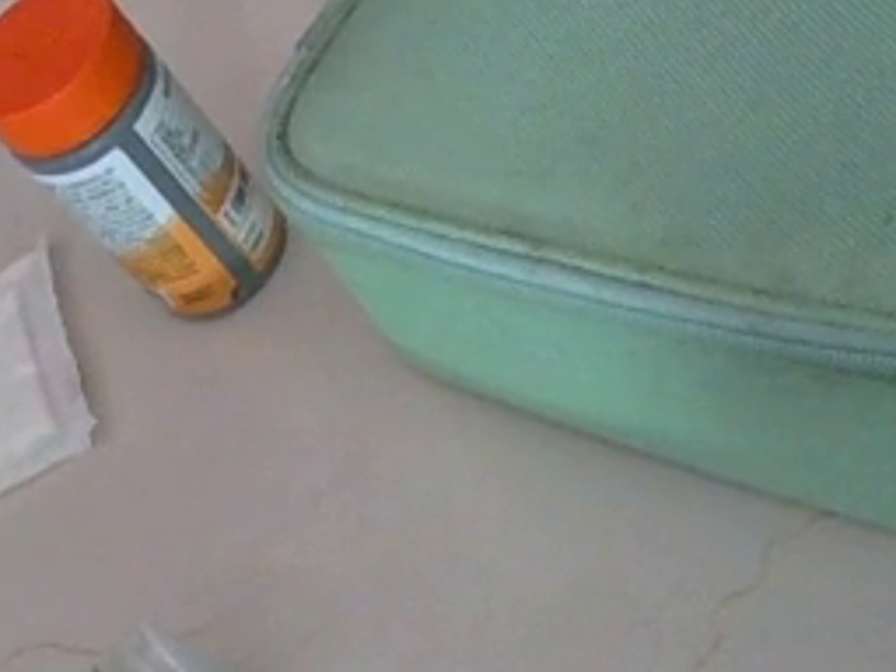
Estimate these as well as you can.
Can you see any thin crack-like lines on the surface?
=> Yes, there are thin crack-like lines on the surface.
How distant is the orange-capped jar located at (120, 148) from the mint green box located at (883, 92)? Tell me briefly.
=> Straight line: 20.6 cm.
What's the camera depth reading for the mint green box located at (883, 92)? Answer in a sentence.
=> The mint green box located at (883, 92) sits about 27.5 cm away.
The length of the orange-capped jar located at (120, 148) is what? Tell me briefly.
=> 11.6 cm end to end.
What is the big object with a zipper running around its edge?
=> It's a green fabric zip-up case.
What's the actual width across the orange-capped jar located at (120, 148)? Tell me briefly.
=> About 4.7 cm across.
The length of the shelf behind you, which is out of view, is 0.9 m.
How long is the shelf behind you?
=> The shelf behind me is 0.9 m long.
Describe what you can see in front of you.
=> A green zippered case takes up much of the right side of a pinkish-grey surface with thin crack-like lines. To its left is a small bottle with an orange cap and a printed label, and a whitish packet or piece of paper lies at the left edge. Something clear and shiny is just visible at the bottom.
